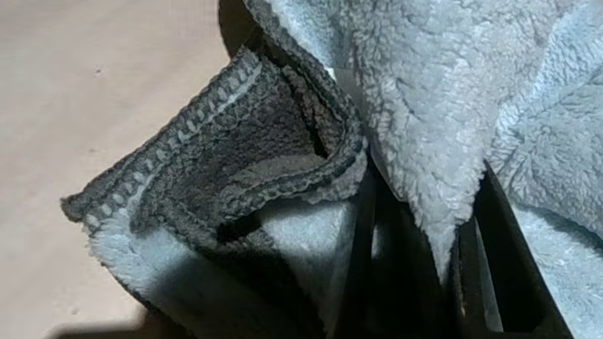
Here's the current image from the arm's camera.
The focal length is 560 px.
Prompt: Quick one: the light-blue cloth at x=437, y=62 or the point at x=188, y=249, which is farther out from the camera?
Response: Probably the point at x=188, y=249.

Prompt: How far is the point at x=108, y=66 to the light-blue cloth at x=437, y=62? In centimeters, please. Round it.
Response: Around 8 cm, point to point.

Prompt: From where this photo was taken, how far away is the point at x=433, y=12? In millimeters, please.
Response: Depth: 102 mm.

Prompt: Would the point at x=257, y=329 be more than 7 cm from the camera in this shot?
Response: Yes

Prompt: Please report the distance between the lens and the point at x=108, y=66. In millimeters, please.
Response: The camera is 144 mm from the point at x=108, y=66.

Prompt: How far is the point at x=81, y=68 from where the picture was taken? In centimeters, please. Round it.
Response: 14 cm from the camera.

